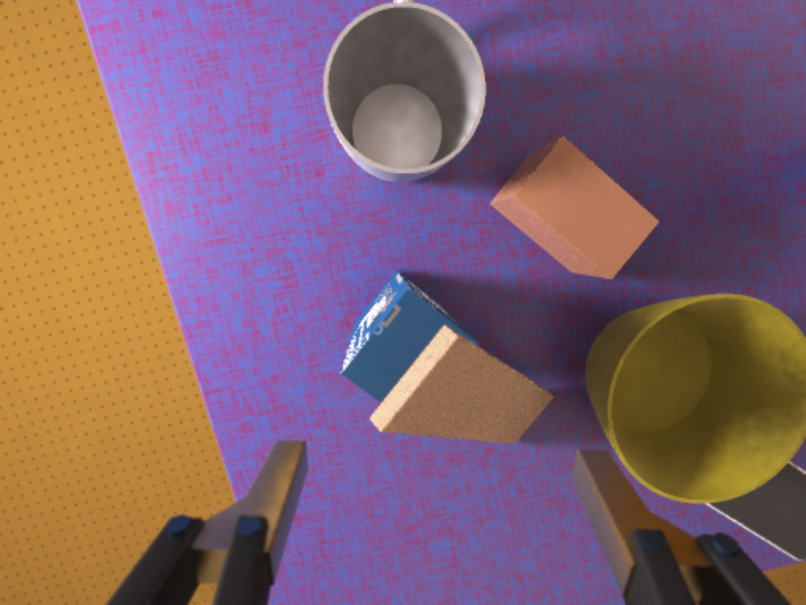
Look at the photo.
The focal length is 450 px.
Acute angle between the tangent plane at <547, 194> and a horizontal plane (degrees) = 0°
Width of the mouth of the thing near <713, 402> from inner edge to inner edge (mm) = 143 mm
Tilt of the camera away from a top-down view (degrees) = 9°
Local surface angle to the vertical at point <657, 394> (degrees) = 90°
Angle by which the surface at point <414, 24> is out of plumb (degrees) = 1°
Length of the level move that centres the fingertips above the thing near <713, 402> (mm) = 217 mm
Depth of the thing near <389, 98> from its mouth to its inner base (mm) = 97 mm
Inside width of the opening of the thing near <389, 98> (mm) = 85 mm
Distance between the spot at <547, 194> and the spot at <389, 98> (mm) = 141 mm
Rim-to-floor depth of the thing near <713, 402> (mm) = 72 mm
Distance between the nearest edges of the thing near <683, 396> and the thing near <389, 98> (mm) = 167 mm
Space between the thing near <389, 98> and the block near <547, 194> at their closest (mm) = 47 mm
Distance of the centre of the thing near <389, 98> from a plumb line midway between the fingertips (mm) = 143 mm
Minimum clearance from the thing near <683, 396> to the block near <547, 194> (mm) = 36 mm
